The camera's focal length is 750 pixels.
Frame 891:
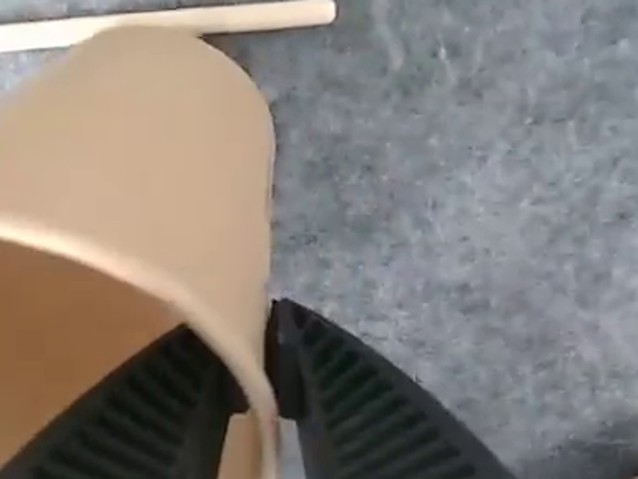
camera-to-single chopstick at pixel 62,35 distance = 16.8 cm
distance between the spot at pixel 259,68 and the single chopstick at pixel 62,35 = 4.5 cm
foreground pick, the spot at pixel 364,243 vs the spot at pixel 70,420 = the spot at pixel 70,420
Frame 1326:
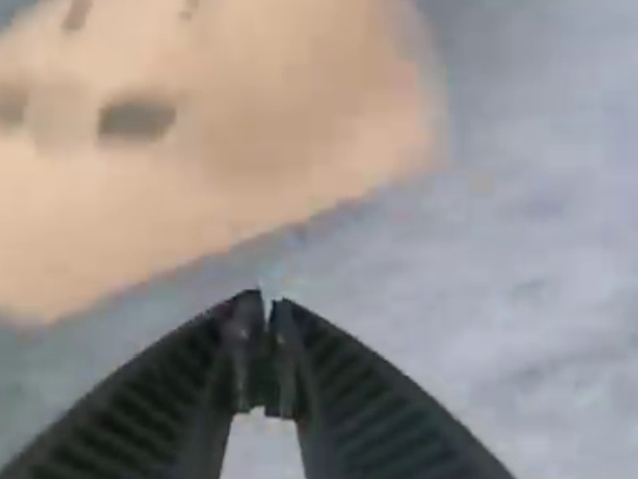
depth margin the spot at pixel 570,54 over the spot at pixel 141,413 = 11.1 cm
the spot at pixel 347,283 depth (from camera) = 21.3 cm
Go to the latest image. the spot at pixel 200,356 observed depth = 11.6 cm
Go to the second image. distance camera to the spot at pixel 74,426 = 9.8 cm
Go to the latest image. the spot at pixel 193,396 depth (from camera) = 10.7 cm
